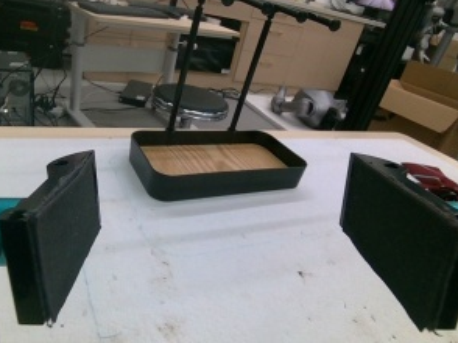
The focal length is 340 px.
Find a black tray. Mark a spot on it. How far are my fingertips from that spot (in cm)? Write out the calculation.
Where the fingertips would meet: at (215, 178), depth ≈ 11.4 cm
Black tray: at (220, 162), depth ≈ 41.3 cm
Forward = object depth − fingertip depth = 41.3 − 11.4 = 29.9 cm
Right of the fingertips ≈ 3.1 cm
Down from the fingertips ≈ 0.1 cm
Straight-line distance = √(forward² + right² + down²) = √(29.9² + 3.1² + 0.1²) = 30.1 cm
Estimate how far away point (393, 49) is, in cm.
123.5
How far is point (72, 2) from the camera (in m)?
1.47
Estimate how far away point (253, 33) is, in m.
2.65
